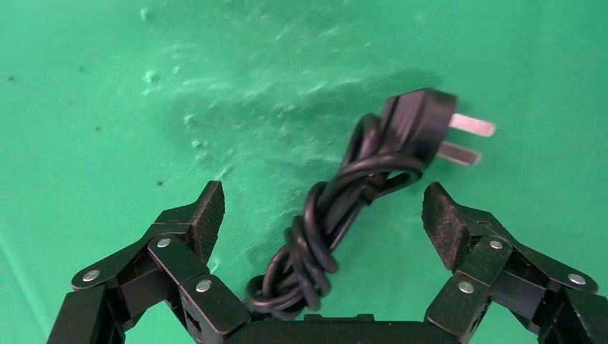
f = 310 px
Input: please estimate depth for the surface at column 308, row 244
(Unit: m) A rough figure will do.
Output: approximately 0.15 m
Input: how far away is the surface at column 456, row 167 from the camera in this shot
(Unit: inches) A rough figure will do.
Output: approximately 7 in
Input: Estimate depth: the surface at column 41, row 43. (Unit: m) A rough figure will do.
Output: approximately 0.17 m
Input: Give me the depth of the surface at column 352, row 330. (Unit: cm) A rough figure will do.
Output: approximately 7 cm
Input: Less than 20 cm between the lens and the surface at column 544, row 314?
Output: yes
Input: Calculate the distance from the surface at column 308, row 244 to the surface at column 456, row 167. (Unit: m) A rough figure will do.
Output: approximately 0.09 m
